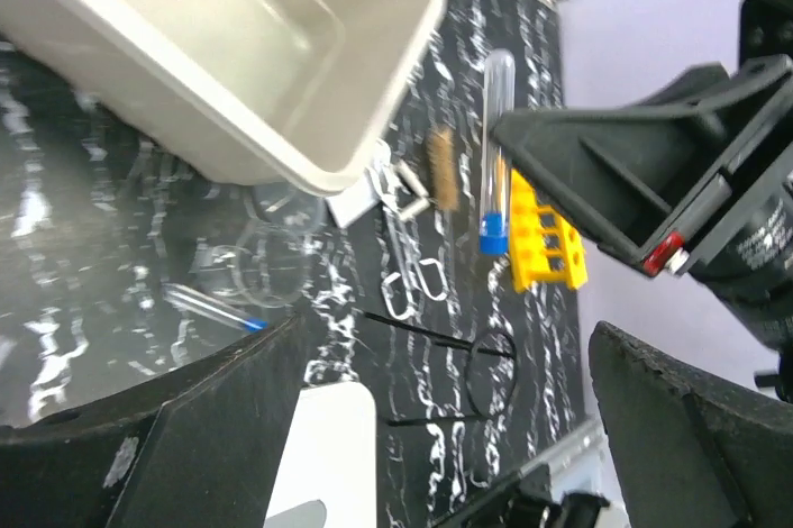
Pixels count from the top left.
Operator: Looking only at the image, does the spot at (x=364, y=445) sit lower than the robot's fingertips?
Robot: Yes.
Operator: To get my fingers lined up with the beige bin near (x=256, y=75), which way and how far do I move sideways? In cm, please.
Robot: Around 16.1 cm left.
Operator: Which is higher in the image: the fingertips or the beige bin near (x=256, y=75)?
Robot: In the image, the beige bin near (x=256, y=75) appears higher than the fingertips.
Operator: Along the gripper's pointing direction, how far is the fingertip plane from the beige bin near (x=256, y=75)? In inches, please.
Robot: 11.6 in from the fingertips.
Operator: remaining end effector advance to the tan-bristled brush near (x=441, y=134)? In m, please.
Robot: Something like 0.383 m.
